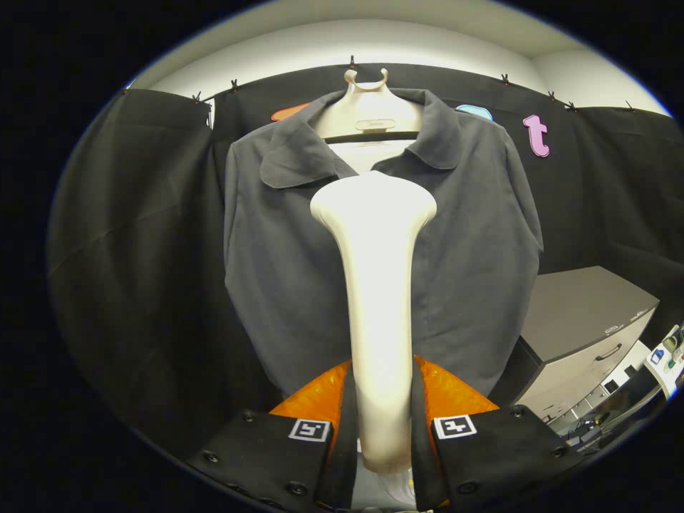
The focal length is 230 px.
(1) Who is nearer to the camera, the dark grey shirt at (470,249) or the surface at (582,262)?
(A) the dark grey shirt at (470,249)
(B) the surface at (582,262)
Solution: A
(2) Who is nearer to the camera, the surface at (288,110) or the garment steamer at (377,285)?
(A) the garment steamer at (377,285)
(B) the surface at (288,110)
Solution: A
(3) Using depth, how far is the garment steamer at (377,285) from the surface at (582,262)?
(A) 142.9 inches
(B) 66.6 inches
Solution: B
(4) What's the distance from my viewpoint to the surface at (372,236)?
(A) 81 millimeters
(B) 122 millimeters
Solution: B
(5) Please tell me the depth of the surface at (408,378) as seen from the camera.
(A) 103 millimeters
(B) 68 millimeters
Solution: A
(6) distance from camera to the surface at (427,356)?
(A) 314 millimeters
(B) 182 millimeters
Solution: A
